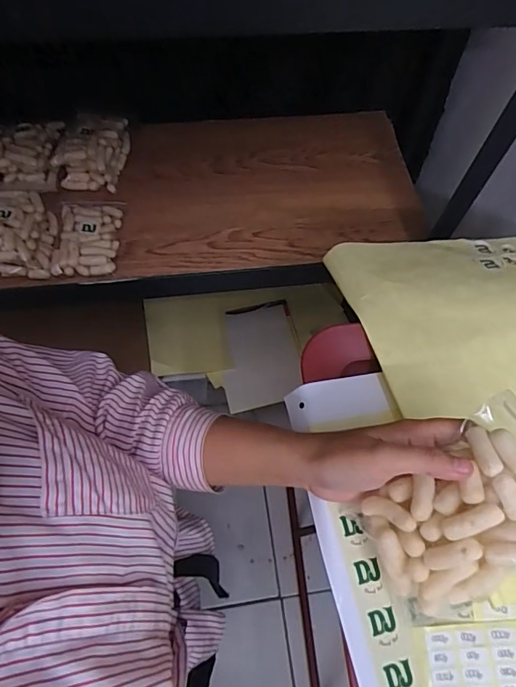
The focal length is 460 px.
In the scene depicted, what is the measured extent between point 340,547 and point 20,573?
19.4 cm

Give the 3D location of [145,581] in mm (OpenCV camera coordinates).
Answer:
(-70, 149, 288)

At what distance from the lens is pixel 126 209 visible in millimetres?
654

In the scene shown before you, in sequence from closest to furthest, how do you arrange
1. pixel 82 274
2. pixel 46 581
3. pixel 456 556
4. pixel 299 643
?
pixel 46 581 → pixel 456 556 → pixel 82 274 → pixel 299 643

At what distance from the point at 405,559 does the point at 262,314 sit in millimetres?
770

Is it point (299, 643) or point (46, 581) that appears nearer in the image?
point (46, 581)

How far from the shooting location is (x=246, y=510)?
951mm

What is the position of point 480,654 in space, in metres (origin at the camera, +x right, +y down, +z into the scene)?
(0.144, 0.201, 0.297)

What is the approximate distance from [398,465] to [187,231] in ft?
1.610

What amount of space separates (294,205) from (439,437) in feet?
1.624

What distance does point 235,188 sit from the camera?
70.0 cm

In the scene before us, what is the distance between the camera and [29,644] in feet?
0.720

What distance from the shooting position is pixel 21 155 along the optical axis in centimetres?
62.6

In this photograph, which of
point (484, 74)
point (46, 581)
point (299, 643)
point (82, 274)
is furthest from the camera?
point (299, 643)

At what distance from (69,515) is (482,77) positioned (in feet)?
2.707

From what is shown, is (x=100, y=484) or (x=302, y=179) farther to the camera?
(x=302, y=179)

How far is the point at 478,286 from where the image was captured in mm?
422

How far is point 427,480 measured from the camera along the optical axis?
27.8cm

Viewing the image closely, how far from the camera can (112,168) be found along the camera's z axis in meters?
0.687

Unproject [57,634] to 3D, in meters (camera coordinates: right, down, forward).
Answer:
(-0.100, 0.146, 0.231)

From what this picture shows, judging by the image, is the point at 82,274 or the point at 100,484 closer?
the point at 100,484

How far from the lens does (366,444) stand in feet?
0.920

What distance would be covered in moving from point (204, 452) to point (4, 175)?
0.540m
